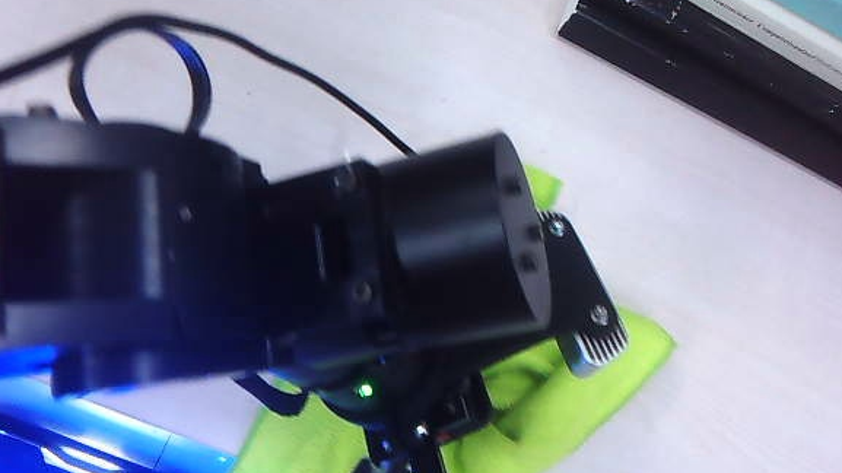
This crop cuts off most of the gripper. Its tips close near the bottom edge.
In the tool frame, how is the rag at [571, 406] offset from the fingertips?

7.4 centimeters right, 18.7 centimeters down, 18.2 centimeters forward

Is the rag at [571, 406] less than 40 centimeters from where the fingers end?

yes

